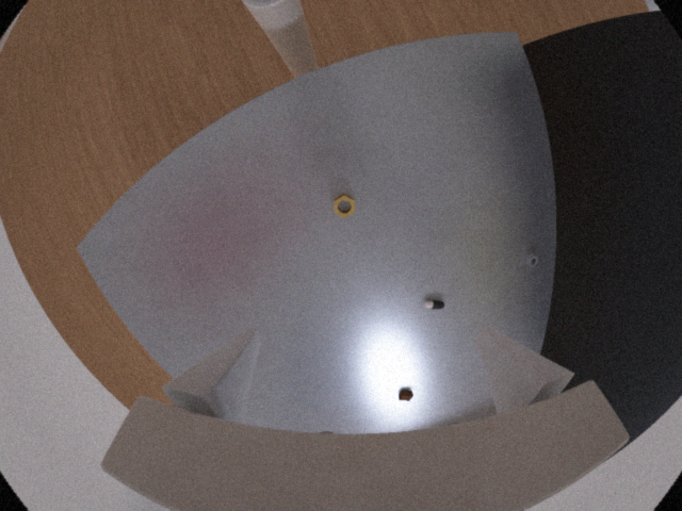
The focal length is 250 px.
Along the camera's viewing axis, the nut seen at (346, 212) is 39.2 cm out.
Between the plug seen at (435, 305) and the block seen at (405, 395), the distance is 31.4 cm.
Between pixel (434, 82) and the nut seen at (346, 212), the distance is 26.1 cm.
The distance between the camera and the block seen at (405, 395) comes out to 60.2 cm.
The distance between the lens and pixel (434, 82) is 31.3 cm.
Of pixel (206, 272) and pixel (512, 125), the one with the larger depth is pixel (206, 272).
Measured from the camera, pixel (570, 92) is 31.5 cm away.
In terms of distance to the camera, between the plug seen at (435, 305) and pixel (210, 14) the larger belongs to pixel (210, 14).
